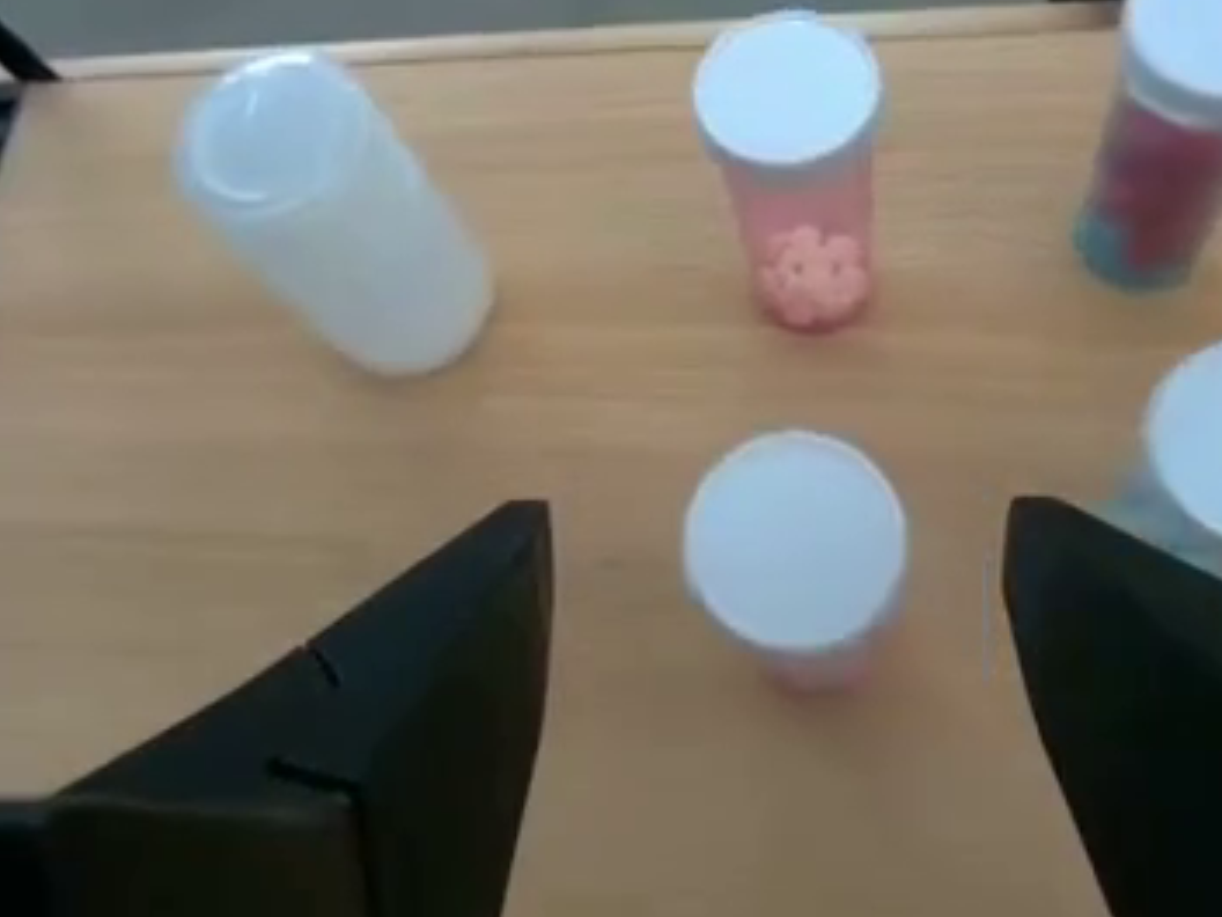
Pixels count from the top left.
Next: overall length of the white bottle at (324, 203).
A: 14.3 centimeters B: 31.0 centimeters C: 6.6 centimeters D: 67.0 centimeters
C
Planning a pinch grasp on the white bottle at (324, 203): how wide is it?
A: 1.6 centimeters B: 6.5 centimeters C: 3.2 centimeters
C
